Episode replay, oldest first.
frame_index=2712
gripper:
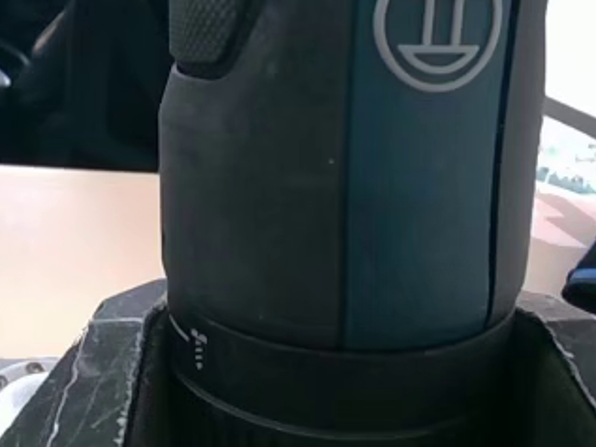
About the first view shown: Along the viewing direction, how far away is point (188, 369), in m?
about 0.076 metres
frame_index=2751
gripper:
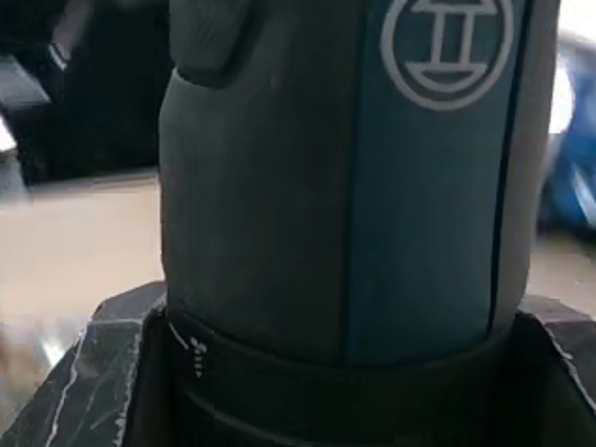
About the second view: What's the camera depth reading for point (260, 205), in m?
about 0.064 metres
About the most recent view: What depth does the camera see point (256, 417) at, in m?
about 0.072 metres
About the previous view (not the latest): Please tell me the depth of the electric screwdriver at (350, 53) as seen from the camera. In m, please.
about 0.061 metres
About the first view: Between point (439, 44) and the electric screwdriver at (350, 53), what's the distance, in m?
about 0.008 metres
